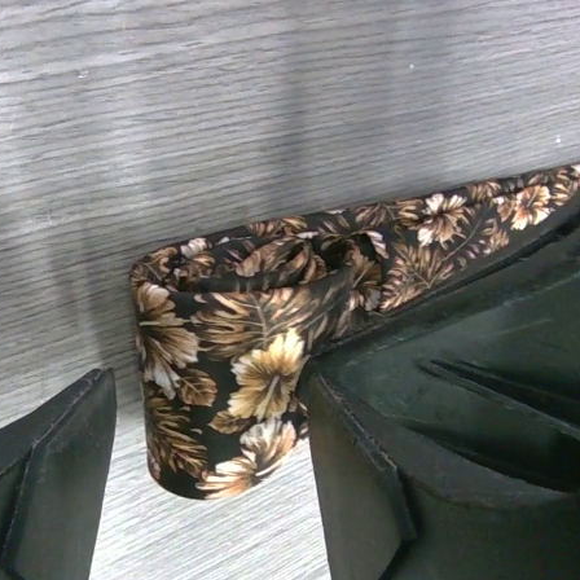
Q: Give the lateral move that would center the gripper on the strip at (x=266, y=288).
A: 14 mm to the right, more or less.
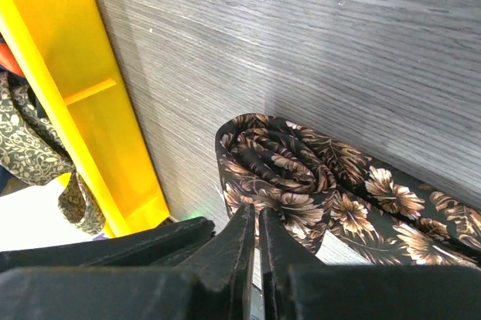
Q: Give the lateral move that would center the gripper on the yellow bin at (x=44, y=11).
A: 127 mm to the left, more or less.
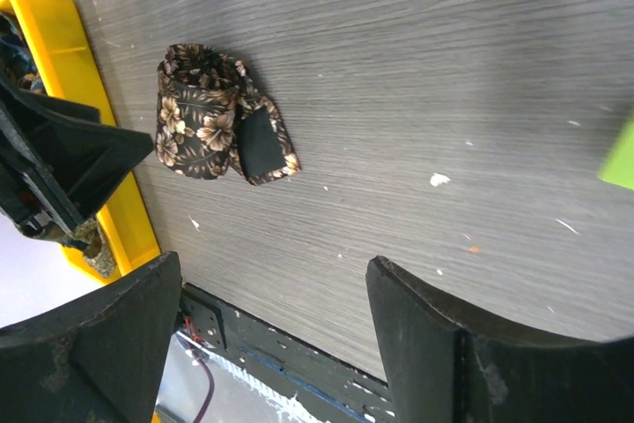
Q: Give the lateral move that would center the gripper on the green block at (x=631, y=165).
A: 133 mm to the right, more or less.
